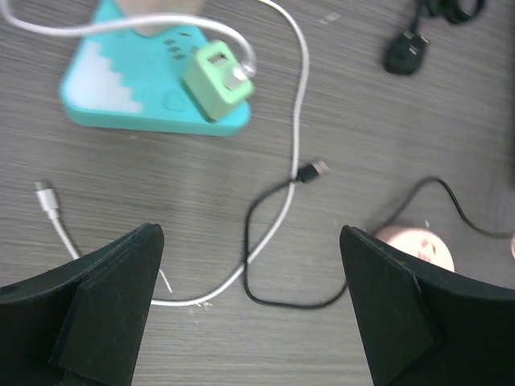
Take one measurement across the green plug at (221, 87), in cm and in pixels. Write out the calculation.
True size ~ 4.1 cm
Opposite edges: (196, 52), (235, 107)
Size in the image = sqrt((235 - 196)**2 + (107 - 52)**2) = 67 px
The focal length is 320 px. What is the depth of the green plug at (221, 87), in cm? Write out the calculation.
Distance from the camera = focal length * true size / size in the image = 320 * 4.1 / 67 = 19.6 cm
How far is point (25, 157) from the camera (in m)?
0.24
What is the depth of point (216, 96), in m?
0.20
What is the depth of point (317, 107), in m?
0.31
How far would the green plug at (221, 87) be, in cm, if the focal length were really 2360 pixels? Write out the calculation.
Distance from the camera = focal length * true size / size in the image = 2360 * 4.1 / 67 = 144.4 cm
